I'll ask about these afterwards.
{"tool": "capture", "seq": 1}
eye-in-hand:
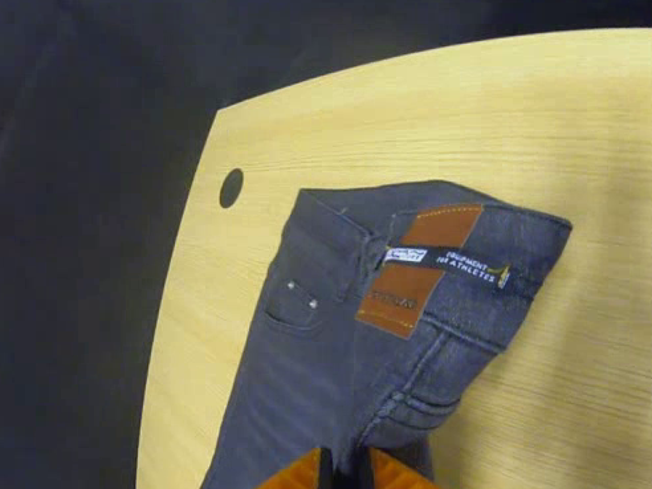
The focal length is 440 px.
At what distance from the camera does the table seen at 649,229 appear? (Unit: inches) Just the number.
6.8
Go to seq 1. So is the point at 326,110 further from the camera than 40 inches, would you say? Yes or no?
no
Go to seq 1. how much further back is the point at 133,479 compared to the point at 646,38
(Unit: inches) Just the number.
16.7
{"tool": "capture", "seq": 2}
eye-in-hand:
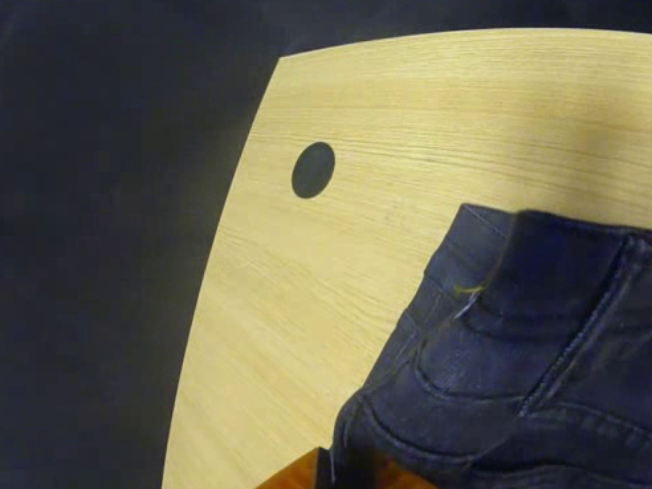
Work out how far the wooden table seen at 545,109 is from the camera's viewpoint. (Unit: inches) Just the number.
8.7
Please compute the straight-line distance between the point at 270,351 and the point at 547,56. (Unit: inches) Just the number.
13.8
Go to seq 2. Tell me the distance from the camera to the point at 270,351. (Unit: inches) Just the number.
14.7
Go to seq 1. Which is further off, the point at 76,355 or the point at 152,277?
point at 152,277
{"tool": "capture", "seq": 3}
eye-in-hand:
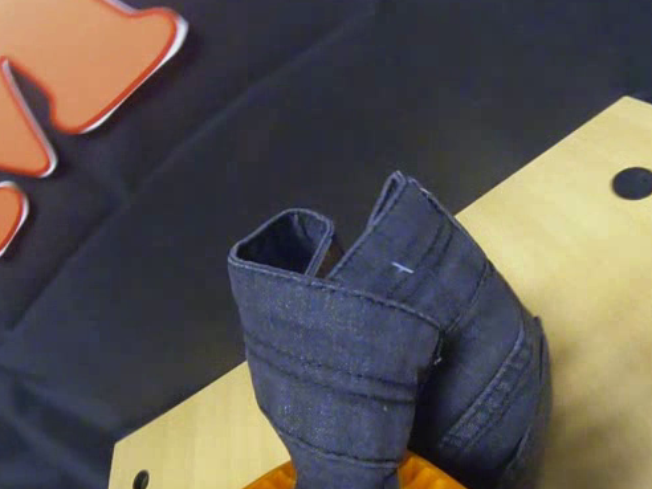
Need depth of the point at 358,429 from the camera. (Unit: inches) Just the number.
4.1
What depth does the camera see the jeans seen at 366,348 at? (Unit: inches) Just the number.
3.9
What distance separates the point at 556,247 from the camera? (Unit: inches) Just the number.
16.1
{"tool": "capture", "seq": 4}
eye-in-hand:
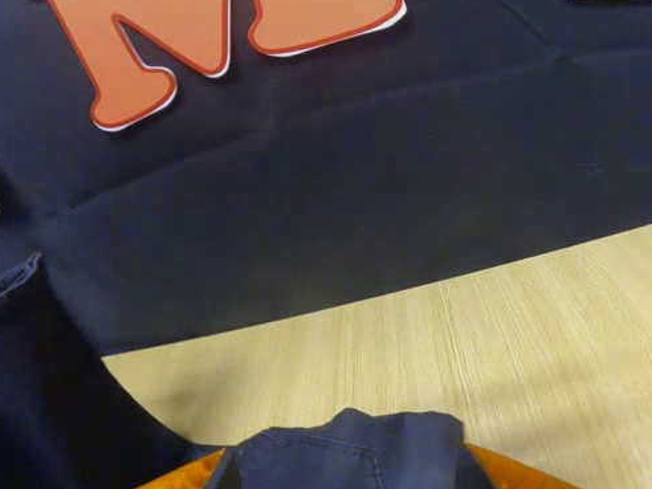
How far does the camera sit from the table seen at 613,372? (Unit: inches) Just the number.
13.6
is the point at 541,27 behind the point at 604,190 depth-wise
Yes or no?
no
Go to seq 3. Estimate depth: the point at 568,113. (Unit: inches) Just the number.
18.1
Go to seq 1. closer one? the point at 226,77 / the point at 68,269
point at 68,269
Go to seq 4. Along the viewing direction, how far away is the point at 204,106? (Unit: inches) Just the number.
17.1
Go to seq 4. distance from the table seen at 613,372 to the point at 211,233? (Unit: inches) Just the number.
20.6
